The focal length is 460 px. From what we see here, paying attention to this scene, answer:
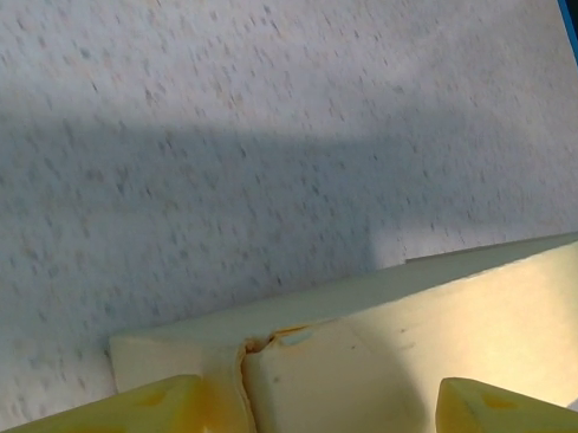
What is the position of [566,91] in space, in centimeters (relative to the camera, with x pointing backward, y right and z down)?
(-52.8, 33.0, -14.8)

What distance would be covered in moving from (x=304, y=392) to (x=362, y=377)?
14 millimetres

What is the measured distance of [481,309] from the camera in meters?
0.114

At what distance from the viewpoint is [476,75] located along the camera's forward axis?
0.396 metres

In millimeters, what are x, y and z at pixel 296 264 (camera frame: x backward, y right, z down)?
(-225, 4, 23)

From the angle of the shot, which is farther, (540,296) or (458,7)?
(458,7)

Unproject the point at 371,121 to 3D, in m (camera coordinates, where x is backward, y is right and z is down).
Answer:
(-0.291, 0.053, -0.060)

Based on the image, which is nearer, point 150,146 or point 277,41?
point 150,146

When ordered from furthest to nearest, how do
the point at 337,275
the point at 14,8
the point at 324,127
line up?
1. the point at 324,127
2. the point at 337,275
3. the point at 14,8

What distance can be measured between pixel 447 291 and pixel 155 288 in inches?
4.63

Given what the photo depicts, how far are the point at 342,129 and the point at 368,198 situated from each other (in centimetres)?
4.3

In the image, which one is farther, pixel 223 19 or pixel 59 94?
pixel 223 19

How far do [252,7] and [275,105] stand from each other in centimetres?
5.8

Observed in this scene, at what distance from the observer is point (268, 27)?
258 mm

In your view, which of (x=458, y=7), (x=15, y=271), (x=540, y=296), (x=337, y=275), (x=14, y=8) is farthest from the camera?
(x=458, y=7)

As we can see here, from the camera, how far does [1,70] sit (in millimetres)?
172

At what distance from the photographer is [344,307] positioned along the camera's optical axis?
0.103 meters

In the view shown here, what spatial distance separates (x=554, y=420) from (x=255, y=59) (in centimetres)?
22.0

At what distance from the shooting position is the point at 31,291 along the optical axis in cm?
15.8

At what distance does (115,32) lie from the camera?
0.203 m

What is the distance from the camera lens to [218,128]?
22.0 cm

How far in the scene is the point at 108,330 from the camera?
0.551 ft

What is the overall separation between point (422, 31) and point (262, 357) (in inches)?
13.61
